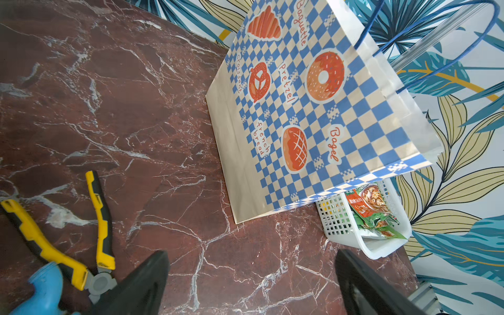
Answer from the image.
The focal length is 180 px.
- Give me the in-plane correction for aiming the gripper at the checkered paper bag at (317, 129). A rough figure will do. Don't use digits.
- right: seven centimetres / up: three centimetres
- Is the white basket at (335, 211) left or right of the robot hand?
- right
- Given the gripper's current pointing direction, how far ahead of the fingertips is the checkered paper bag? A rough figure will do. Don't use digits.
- twelve centimetres
